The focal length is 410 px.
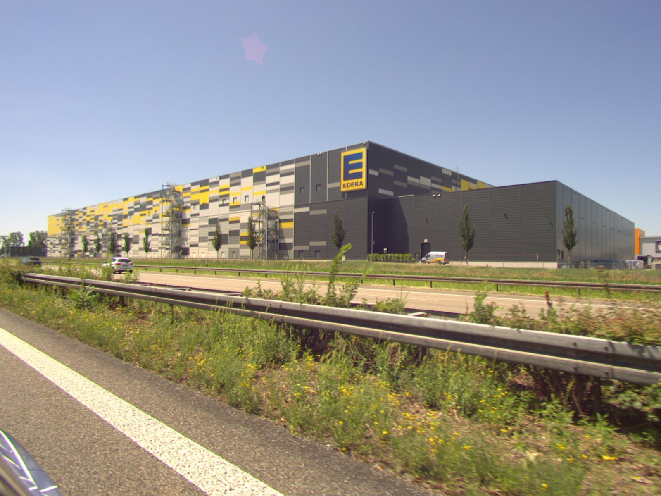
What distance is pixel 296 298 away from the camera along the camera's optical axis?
1576 cm

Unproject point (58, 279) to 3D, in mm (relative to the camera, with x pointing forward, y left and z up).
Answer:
(13404, 8639, -962)

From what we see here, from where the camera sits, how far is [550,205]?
74956 mm

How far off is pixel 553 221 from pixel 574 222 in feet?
78.9

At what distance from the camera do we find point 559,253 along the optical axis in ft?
250

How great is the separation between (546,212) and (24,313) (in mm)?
80879

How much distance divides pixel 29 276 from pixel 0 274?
277cm

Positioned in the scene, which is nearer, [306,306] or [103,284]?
[103,284]

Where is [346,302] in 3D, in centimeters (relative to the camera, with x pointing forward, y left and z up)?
(1427, -57, -185)

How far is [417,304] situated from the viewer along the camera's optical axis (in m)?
14.5

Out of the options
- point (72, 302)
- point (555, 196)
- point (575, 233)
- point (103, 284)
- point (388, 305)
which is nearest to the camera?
point (103, 284)

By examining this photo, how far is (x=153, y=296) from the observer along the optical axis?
8.63 metres

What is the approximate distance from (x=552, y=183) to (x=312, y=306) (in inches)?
2982

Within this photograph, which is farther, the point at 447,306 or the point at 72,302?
the point at 447,306

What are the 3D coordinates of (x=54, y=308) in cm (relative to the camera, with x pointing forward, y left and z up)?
(1147, 750, -160)

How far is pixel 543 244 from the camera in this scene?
75.5 m

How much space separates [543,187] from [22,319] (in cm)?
8217

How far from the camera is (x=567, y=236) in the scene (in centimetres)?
5270

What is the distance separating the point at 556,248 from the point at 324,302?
73.0 metres

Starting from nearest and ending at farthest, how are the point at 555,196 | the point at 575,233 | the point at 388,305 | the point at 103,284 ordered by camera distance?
the point at 103,284 → the point at 388,305 → the point at 575,233 → the point at 555,196

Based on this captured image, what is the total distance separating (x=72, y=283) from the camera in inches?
494

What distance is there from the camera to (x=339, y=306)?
1328cm

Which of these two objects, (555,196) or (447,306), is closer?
(447,306)
